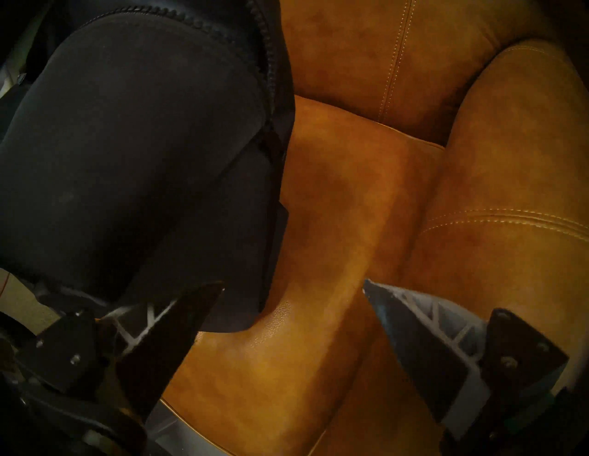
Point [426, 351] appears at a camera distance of 6.6cm.
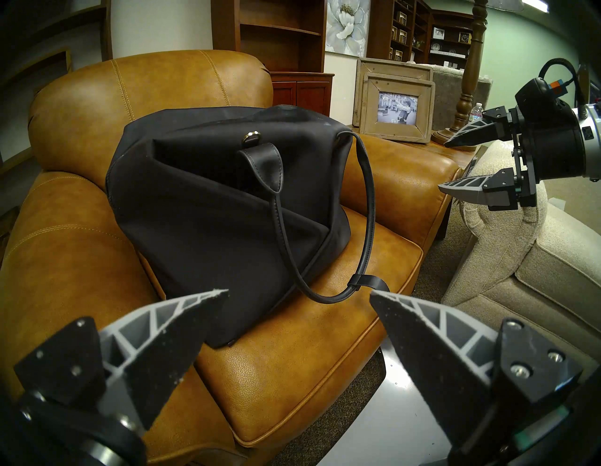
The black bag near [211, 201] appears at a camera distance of 21.9cm.
